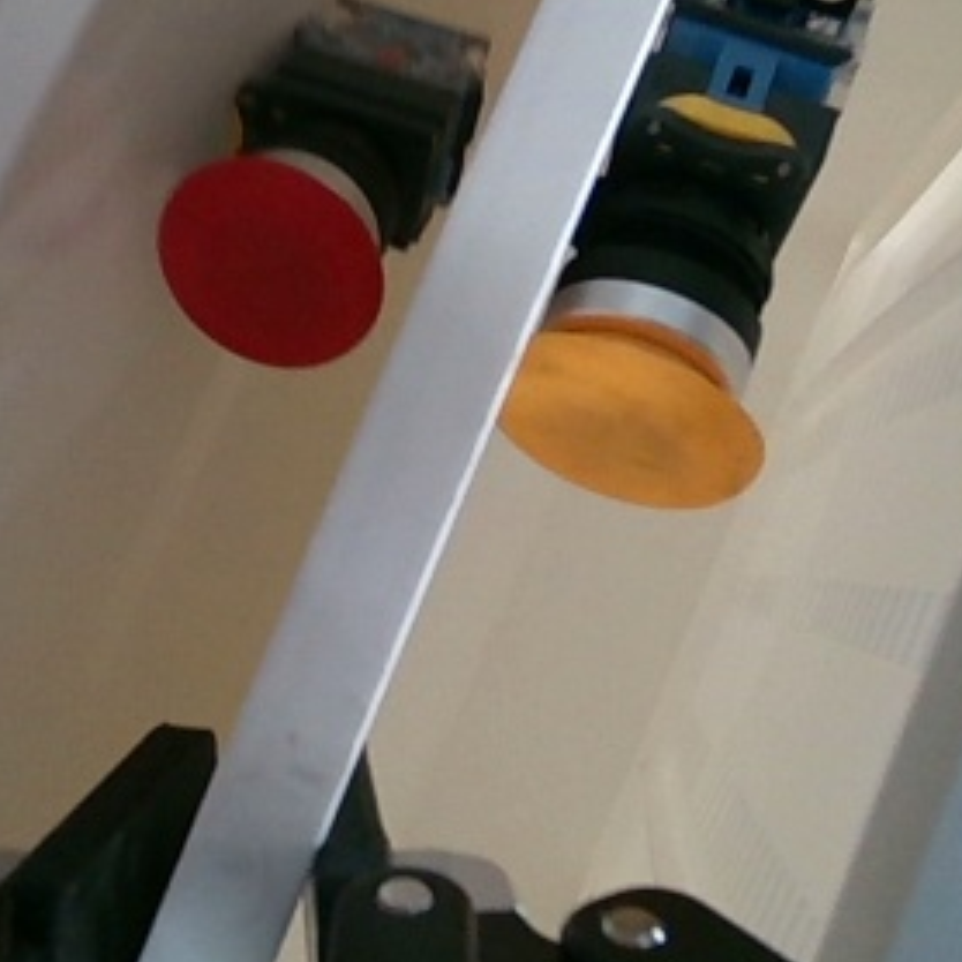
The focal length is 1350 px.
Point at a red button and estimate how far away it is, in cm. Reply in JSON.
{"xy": [275, 257], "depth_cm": 21.5}
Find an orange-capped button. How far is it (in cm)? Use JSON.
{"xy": [641, 413], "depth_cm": 19.4}
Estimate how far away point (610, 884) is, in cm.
34.2
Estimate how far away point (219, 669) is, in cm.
32.9
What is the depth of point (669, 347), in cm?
18.6
